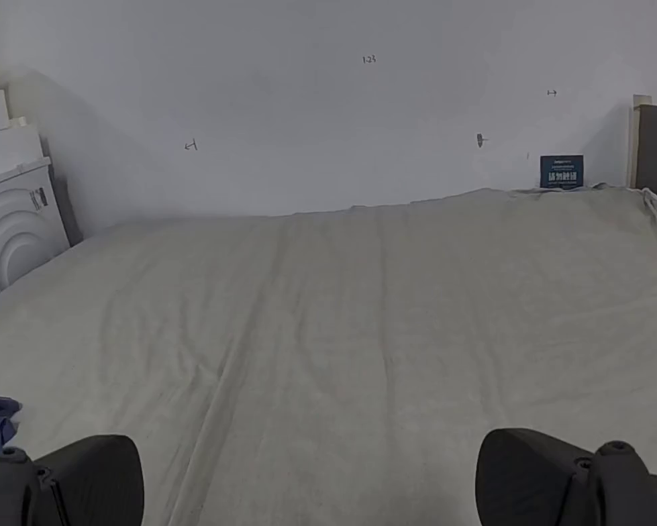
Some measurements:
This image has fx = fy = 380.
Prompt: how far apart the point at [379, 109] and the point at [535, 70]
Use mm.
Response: 551 millimeters

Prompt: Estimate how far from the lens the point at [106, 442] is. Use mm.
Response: 85 millimeters

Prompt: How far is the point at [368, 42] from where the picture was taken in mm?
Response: 1072 millimeters

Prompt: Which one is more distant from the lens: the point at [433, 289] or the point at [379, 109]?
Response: the point at [379, 109]

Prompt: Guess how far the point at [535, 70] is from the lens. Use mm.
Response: 1041 millimeters

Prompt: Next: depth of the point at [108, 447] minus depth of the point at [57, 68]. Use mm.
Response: -1064 millimeters

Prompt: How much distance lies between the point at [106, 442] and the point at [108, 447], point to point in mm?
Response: 2 millimeters

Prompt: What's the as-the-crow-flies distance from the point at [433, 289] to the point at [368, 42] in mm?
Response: 851 millimeters

